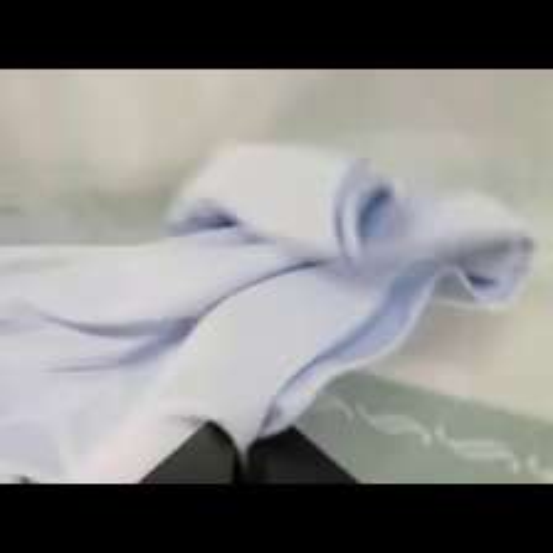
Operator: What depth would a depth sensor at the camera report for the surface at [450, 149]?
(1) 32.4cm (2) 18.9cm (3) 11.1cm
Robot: (2)
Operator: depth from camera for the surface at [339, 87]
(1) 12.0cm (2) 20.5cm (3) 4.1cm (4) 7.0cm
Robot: (2)
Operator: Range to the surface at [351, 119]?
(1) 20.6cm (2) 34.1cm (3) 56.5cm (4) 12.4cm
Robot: (1)
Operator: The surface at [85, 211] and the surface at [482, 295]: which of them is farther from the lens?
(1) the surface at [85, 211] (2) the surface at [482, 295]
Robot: (1)
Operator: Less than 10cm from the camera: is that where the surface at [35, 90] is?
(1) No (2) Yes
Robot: (1)
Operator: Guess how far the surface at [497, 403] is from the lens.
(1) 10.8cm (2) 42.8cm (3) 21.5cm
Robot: (3)
